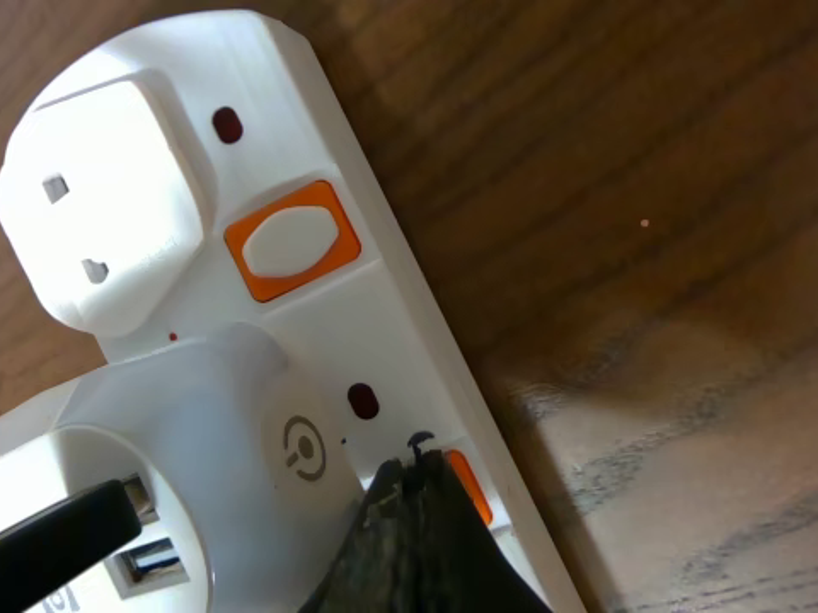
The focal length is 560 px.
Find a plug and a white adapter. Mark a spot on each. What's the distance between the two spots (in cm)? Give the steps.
Plug: at (96, 186), depth: about 10.4 cm
White adapter: at (201, 229), depth: about 9.8 cm
Gap across the image: about 2.4 cm
Depth gap = 10.4 - 9.8 = 0.6 cm
Distance = sqrt(gap across the image^2 + depth gap^2) = sqrt(2.4^2 + 0.6^2) = 2.5 cm
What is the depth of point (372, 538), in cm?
7.1
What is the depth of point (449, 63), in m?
0.10
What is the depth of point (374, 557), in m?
0.07
